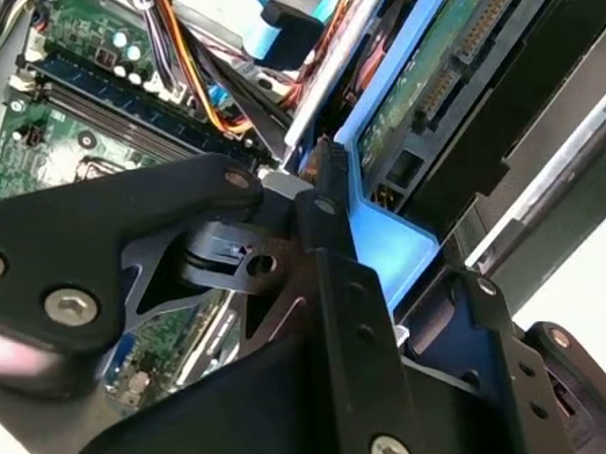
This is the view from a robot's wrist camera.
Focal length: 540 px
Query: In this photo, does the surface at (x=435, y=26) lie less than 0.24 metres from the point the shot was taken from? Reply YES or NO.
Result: YES
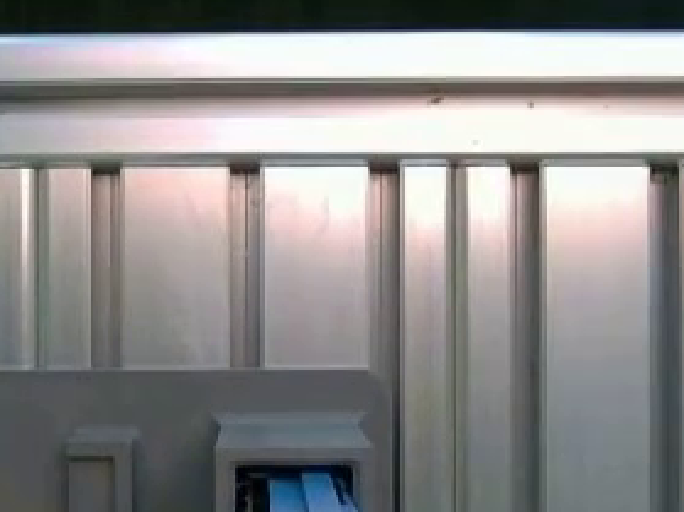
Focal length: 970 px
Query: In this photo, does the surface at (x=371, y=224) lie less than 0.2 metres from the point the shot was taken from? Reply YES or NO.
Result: NO
